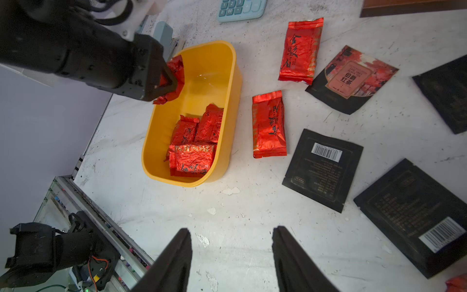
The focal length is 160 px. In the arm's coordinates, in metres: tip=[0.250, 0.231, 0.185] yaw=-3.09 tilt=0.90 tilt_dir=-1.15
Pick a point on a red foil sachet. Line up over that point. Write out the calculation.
Red foil sachet: at (270, 145)
Spot straight below the gripper: (279, 219)
Error right in the picture ≈ -0.003 m
Error up in the picture ≈ 0.102 m
Picture right, in the arm's axes = (cos(yaw), sin(yaw)) = (cos(-3.09), sin(-3.09)) = (-0.999, -0.052)
Picture up, in the arm's axes = (-sin(yaw), cos(yaw)) = (0.052, -0.999)
Move = error right × picture right + error up × picture up = -0.003 × (-0.999, -0.052) + 0.102 × (0.052, -0.999) = (0.008, -0.102) m
Target = tip + move = (0.250, 0.231) + (0.008, -0.102) = (0.258, 0.129) m
Distance to move = √(0.008² + (-0.102)²) = 0.102 m
Lined up already (within 0.02 m)? 0.102 ≥ 0.02, so no
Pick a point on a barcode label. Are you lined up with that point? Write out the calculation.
Barcode label: at (321, 150)
Spot straight below the gripper: (279, 219)
Error right in the picture ≈ 0.070 m
Error up in the picture ≈ 0.088 m
Picture right, in the arm's axes = (cos(yaw), sin(yaw)) = (cos(-3.09), sin(-3.09)) = (-0.999, -0.052)
Picture up, in the arm's axes = (-sin(yaw), cos(yaw)) = (0.052, -0.999)
Move = error right × picture right + error up × picture up = 0.070 × (-0.999, -0.052) + 0.088 × (0.052, -0.999) = (-0.065, -0.092) m
Target = tip + move = (0.250, 0.231) + (-0.065, -0.092) = (0.185, 0.139) m
Distance to move = √((-0.065)² + (-0.092)²) = 0.113 m
Lined up (within 0.02 m)? 0.113 ≥ 0.02, so no
